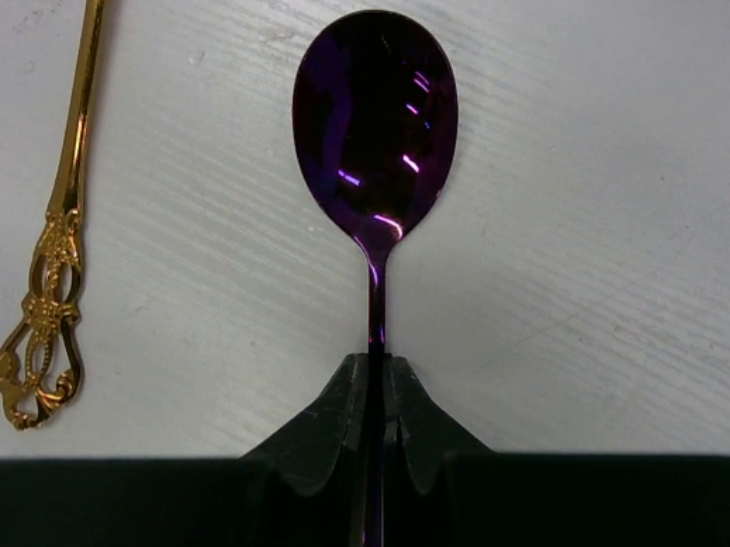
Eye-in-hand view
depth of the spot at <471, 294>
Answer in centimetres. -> 14.7
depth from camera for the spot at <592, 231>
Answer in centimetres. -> 14.3
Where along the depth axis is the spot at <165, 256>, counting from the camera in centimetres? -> 15.3
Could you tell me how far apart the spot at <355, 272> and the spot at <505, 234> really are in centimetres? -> 4.1
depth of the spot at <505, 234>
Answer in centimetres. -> 14.5
